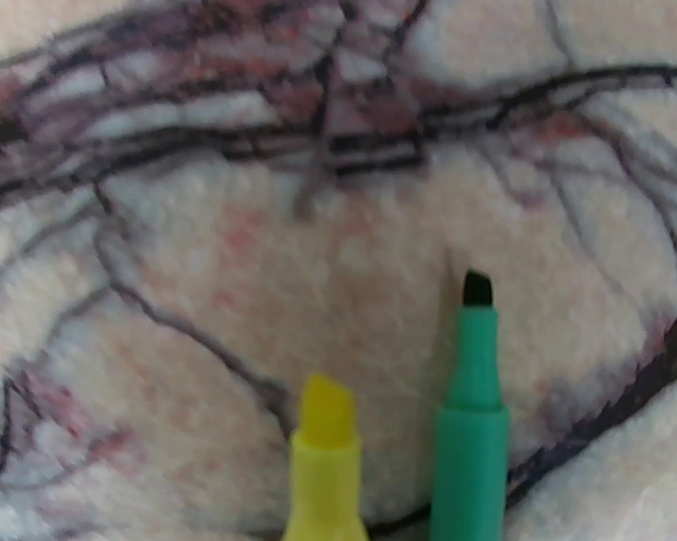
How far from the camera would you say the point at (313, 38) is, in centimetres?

11.1 cm.

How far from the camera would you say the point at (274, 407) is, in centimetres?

10.4 cm.

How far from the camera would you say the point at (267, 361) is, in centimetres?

10.4 cm.

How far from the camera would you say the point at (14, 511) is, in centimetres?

9.7 cm.

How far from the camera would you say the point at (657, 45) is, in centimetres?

11.9 cm.

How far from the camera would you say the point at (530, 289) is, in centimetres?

10.9 cm.

